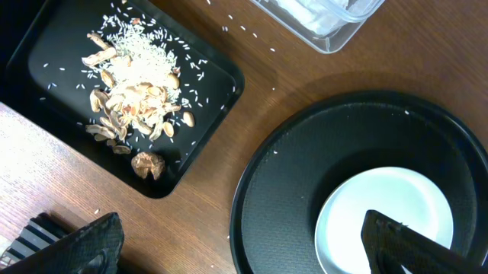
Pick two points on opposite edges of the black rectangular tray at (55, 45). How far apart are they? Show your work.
Physical size: about 25.8 cm
Edges: (32, 23), (208, 139)
Size in the image = sqrt((208 - 32)^2 + (139 - 23)^2) = 211 px
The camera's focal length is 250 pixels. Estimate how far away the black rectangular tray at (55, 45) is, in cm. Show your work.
Distance = focal length * physical size / size in the image = 250 * 25.8 / 211 = 30.6 cm
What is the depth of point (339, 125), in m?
0.327
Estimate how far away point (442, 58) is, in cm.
32.4
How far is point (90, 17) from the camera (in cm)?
30.3
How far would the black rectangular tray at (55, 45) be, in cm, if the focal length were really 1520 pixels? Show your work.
Distance = focal length * physical size / size in the image = 1520 * 25.8 / 211 = 185.9 cm
